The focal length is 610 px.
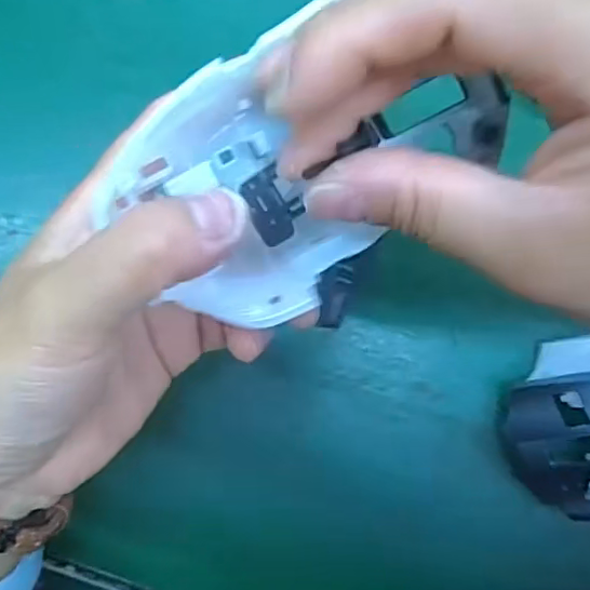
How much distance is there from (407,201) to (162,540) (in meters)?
0.195

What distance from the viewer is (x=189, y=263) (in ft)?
0.457

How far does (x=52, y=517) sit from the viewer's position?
18.5cm

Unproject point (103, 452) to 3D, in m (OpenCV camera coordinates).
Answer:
(-0.061, 0.048, 0.184)

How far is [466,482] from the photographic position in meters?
0.276

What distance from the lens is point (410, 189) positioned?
0.145 m

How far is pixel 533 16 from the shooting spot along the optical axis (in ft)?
0.359

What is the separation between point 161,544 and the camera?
26.6 cm

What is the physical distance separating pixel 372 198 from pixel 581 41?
0.052m

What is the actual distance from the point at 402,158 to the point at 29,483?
134 millimetres

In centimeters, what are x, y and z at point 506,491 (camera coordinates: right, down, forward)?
(8.3, 8.0, 27.2)

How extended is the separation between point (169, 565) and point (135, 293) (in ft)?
0.573

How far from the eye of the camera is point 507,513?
0.272 meters

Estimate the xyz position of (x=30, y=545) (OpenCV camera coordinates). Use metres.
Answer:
(-0.081, 0.075, 0.178)

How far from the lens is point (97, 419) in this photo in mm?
182

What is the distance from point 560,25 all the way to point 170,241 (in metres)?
0.084

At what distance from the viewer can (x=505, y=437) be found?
273mm
